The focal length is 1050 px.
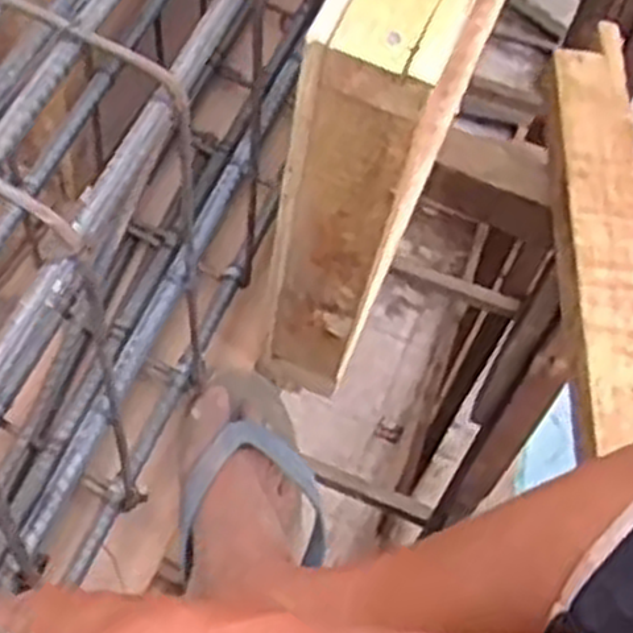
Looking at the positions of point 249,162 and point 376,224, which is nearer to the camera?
point 376,224

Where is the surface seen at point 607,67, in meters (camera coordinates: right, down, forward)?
(0.273, -0.235, 0.991)

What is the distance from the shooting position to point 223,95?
3.194 feet

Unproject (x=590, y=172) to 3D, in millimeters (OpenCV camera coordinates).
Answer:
(234, -125, 911)

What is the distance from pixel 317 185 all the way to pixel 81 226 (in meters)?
0.169

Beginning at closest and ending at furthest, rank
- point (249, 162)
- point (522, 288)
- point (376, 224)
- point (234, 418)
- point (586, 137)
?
point (376, 224), point (249, 162), point (234, 418), point (586, 137), point (522, 288)

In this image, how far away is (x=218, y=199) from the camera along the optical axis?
69.9 centimetres

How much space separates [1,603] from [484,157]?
63.4 cm

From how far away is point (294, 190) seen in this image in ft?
2.074

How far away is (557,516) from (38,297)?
324 mm

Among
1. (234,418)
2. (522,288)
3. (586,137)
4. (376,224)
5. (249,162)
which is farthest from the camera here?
(522,288)

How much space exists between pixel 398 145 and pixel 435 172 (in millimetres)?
435

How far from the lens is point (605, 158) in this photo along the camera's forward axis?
3.139 feet

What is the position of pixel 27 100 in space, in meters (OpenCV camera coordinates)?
(-0.144, -0.107, 0.509)

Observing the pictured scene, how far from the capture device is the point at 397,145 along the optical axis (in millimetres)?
564

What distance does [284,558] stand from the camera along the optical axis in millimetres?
713

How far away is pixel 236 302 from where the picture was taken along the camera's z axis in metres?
0.870

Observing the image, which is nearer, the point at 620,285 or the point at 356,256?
the point at 356,256

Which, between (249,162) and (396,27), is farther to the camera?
(249,162)

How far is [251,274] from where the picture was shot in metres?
0.830

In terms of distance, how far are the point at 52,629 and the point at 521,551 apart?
0.903 ft

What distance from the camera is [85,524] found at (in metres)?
0.747

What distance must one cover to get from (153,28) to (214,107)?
6.06 inches
